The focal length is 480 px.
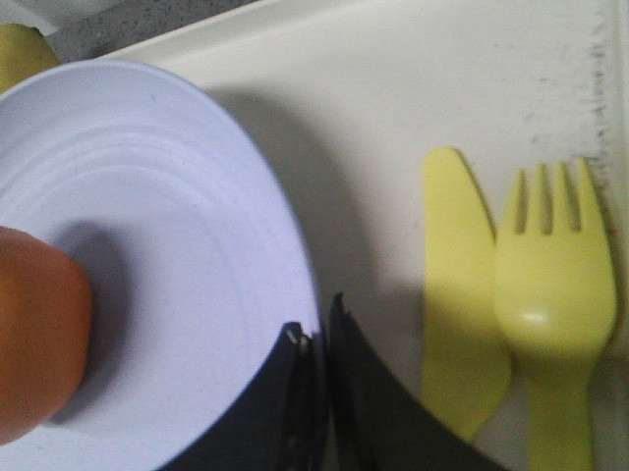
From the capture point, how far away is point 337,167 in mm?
171

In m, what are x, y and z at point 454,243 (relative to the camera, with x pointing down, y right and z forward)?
(0.006, 0.040, 0.136)

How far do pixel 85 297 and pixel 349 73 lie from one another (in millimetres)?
129

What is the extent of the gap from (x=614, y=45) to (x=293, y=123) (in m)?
0.106

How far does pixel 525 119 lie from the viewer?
0.140m

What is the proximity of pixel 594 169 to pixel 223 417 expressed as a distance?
0.351 ft

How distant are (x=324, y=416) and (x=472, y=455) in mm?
51

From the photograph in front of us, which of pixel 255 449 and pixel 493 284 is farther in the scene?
pixel 493 284

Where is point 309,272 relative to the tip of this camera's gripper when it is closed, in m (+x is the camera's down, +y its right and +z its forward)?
(-0.020, -0.004, 0.003)

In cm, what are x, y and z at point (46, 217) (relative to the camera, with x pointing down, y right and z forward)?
(-0.3, -11.0, 20.3)

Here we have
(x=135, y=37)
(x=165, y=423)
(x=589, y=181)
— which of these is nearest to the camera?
(x=589, y=181)

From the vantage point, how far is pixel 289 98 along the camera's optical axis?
195mm

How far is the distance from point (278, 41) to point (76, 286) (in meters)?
0.128

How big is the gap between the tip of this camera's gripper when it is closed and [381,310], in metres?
0.033

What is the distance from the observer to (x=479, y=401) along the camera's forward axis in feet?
0.390

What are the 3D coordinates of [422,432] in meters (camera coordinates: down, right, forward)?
(0.030, 0.016, 0.069)

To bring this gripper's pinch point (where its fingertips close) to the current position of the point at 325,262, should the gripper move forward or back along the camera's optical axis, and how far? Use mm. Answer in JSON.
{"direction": "forward", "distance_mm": 44}

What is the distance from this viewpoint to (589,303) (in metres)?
0.110

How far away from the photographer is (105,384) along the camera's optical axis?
6.85 inches

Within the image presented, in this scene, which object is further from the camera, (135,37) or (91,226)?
(135,37)

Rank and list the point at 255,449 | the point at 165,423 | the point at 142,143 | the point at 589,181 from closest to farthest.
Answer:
the point at 255,449, the point at 589,181, the point at 165,423, the point at 142,143

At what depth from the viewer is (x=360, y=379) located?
3.34 inches

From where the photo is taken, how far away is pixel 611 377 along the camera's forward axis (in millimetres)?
106

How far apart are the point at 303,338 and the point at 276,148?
0.103 metres

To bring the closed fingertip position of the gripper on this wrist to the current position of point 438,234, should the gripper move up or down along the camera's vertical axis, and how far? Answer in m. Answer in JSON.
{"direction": "up", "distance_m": 0.029}

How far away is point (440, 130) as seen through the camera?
15.4 cm

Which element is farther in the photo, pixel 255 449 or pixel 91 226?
pixel 91 226
